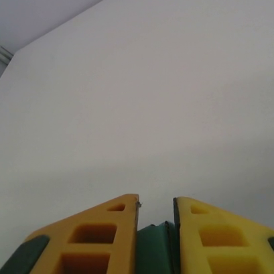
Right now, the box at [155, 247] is 2 centimeters from the gripper tips.
